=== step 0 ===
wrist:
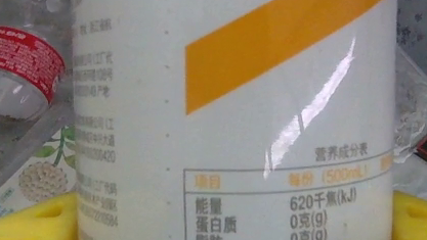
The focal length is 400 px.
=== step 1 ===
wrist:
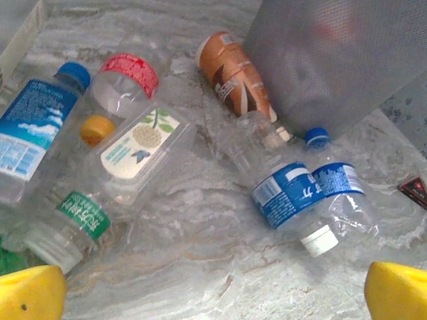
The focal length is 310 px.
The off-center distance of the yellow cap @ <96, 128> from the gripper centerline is 101 mm to the left.
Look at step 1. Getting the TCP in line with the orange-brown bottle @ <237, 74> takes 29 mm to the right and 9 mm up.
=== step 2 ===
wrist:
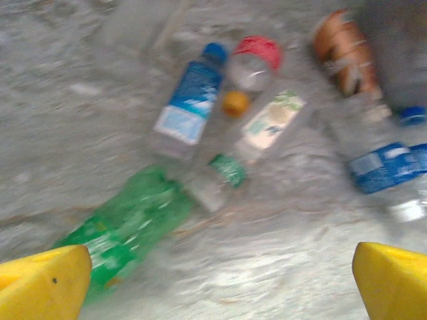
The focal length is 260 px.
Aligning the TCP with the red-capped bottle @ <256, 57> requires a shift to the right.
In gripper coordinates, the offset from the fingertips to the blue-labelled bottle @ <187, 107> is 33 mm to the left, 7 mm up and 185 mm forward.
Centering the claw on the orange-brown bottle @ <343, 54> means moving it 169 mm to the right and 50 mm up.
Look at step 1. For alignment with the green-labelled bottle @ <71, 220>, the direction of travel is left.
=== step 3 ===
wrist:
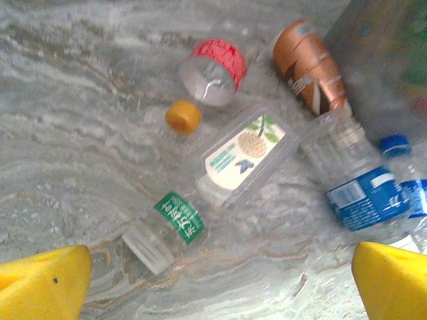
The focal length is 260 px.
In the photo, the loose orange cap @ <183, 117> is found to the left of the gripper.
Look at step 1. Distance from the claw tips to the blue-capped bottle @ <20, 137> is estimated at 200 mm.
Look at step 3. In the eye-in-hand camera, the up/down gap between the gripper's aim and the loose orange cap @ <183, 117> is 8 mm up.
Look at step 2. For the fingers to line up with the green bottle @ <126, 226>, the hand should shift 73 mm to the left.
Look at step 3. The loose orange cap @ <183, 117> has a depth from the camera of 225 mm.
